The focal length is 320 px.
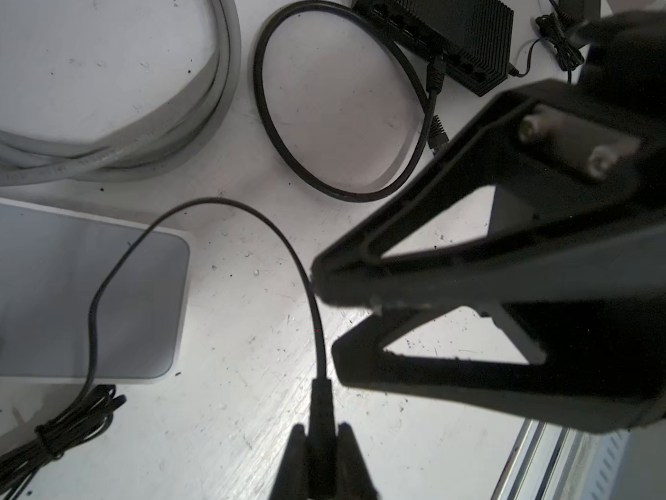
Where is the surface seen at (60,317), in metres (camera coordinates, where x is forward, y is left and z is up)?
(0.132, 0.117, -0.027)

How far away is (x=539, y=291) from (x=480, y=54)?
10.47 inches

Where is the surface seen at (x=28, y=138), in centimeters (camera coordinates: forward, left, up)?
(14.4, 14.3, 4.9)

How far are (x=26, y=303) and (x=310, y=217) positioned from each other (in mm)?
148

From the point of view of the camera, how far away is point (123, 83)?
173mm

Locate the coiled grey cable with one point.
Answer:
(161, 124)

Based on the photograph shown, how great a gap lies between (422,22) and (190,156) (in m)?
0.19

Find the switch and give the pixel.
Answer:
(448, 10)

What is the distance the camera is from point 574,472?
29.8 centimetres

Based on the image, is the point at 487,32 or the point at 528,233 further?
the point at 487,32

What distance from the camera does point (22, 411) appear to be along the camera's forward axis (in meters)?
0.14

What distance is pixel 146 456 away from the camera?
159mm

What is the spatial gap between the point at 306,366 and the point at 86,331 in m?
0.12

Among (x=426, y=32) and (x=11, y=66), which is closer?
(x=11, y=66)

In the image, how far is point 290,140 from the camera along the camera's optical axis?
214mm

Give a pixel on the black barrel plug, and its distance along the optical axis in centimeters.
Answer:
(320, 402), 9.3 centimeters

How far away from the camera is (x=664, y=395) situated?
0.09 meters

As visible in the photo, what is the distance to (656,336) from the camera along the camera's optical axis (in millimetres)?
82

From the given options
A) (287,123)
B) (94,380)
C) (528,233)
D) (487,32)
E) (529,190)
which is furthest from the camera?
(487,32)

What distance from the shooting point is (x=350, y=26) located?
0.806 ft
